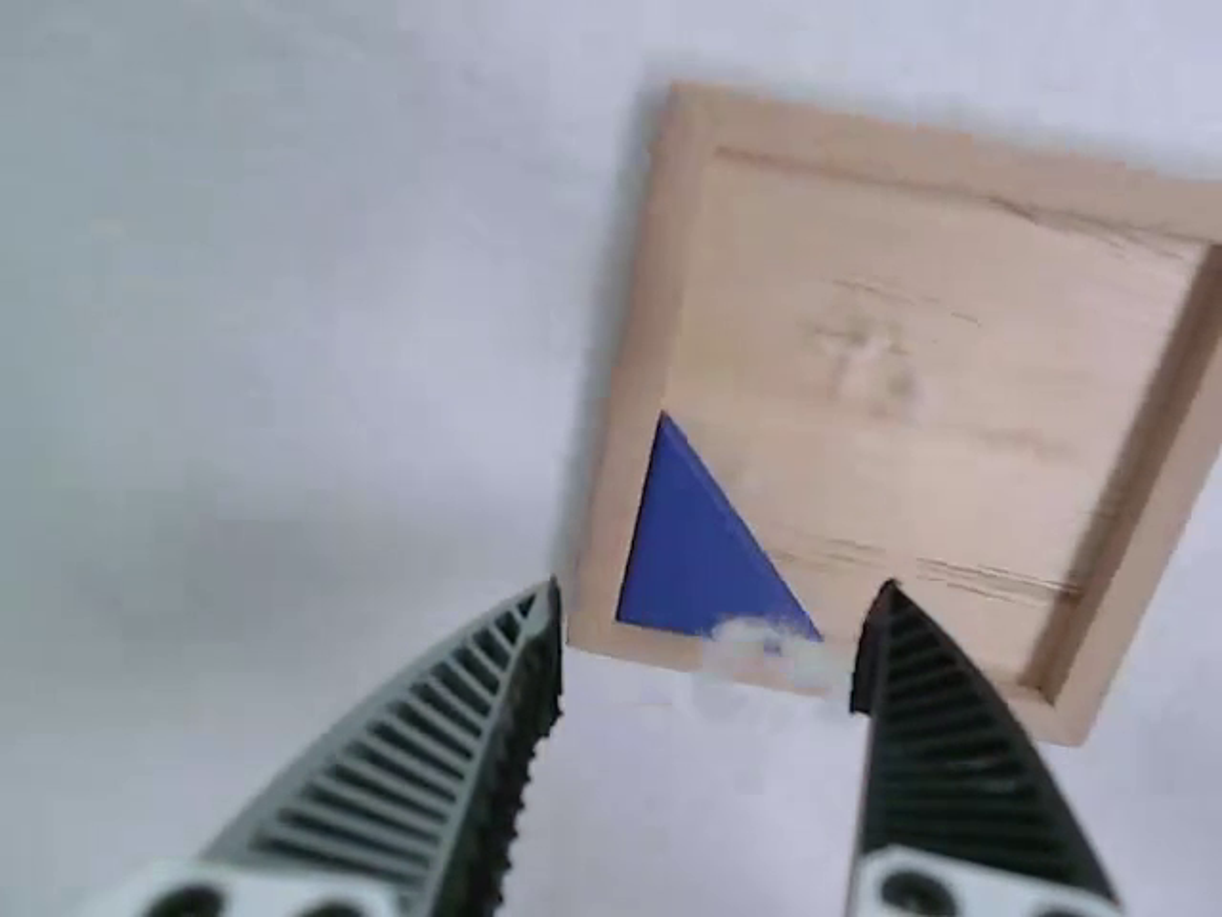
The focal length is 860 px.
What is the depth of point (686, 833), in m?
0.217
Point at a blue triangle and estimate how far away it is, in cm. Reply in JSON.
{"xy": [697, 572], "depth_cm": 18.3}
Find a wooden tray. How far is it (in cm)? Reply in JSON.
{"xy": [930, 344], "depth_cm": 17.0}
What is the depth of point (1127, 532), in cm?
18.2
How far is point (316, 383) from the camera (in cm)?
17.8
